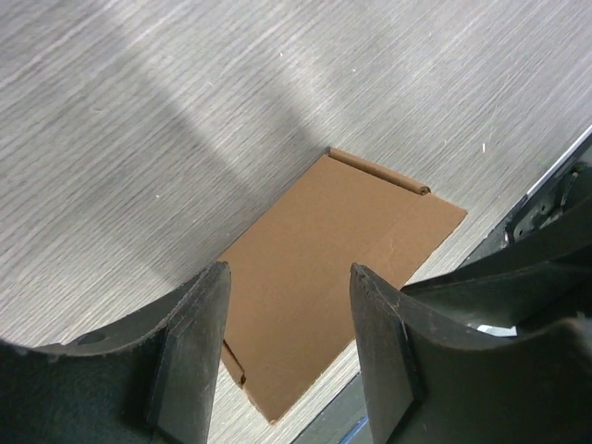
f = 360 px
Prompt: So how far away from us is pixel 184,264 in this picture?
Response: 8.7 inches

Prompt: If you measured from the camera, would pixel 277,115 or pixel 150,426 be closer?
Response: Pixel 150,426

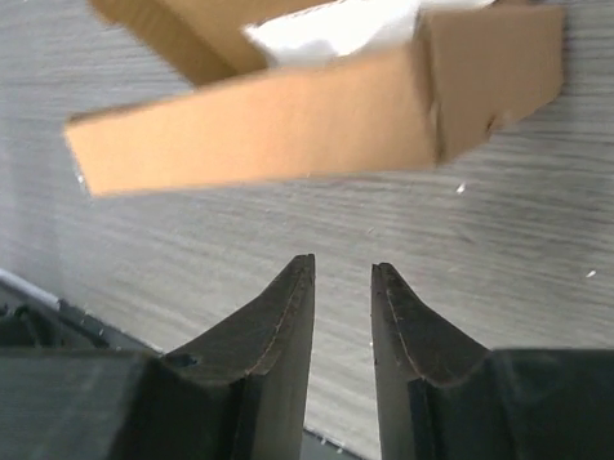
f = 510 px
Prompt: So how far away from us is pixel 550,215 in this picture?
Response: 6.0 inches

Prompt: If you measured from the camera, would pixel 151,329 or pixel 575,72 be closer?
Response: Pixel 575,72

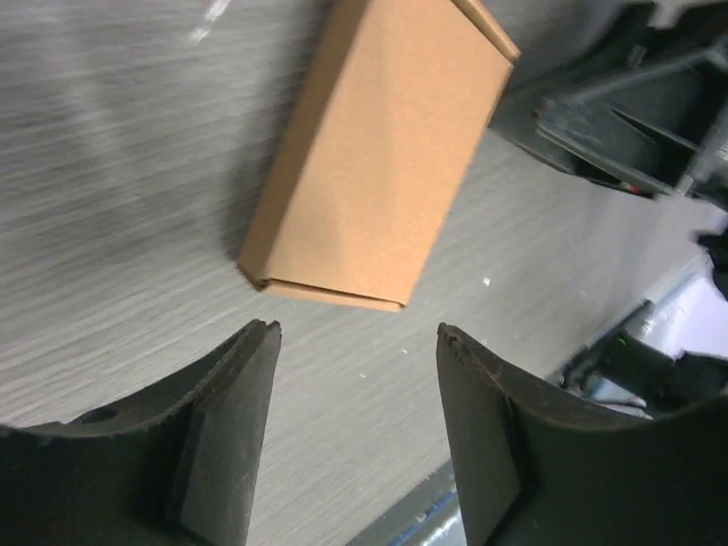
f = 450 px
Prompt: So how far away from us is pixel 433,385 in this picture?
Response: 13.4 inches

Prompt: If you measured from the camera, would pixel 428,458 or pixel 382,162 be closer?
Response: Pixel 382,162

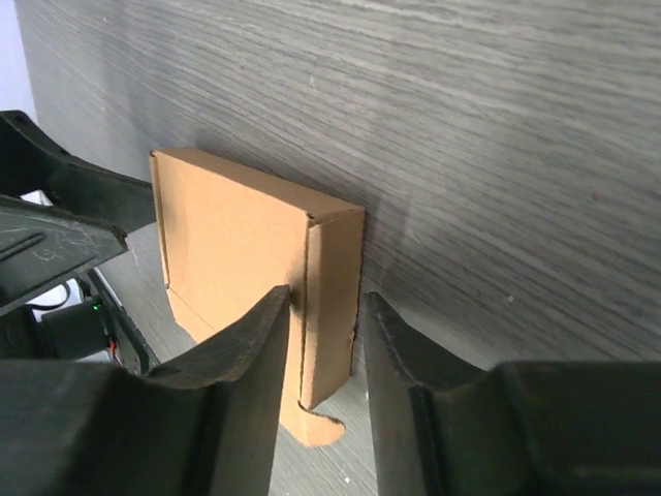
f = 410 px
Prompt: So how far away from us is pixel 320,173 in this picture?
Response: 6.4 inches

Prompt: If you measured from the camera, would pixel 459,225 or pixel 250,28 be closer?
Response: Pixel 459,225

